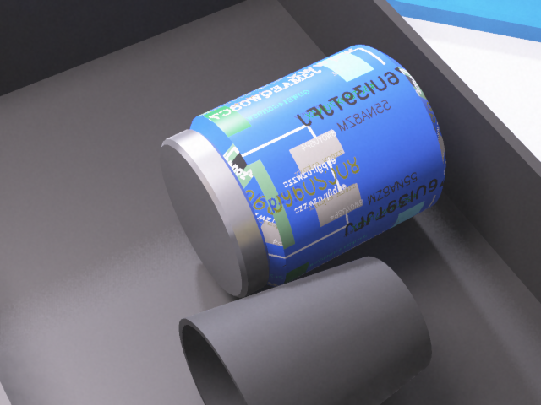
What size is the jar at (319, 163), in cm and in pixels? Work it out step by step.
Real size ≈ 13.5 cm
Edge pixels: (182, 226), (433, 112)
Size in pixels = √((433 − 182)² + (226 − 112)²) = 276 px
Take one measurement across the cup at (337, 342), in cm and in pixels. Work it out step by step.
Real size ≈ 10.9 cm
Edge pixels: (197, 389), (421, 314)
Size in pixels = √((421 − 197)² + (389 − 314)²) = 236 px
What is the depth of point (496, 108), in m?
0.567
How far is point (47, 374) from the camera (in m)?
0.456
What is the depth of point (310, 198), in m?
0.428
